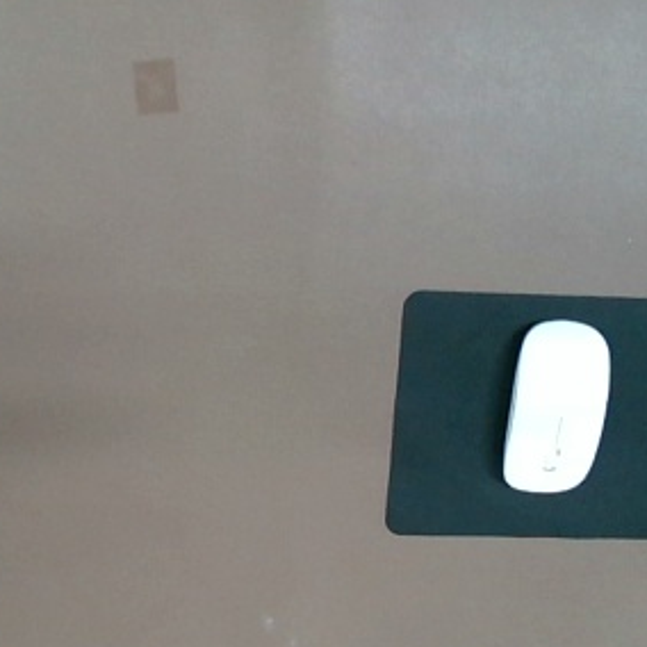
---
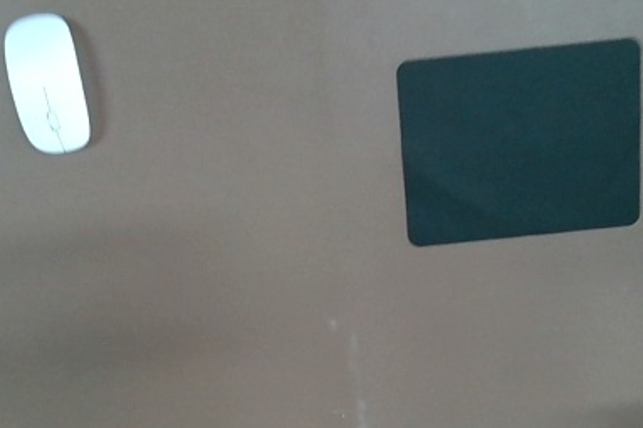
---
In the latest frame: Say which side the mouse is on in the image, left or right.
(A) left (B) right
(A) left
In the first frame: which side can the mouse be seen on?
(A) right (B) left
(A) right
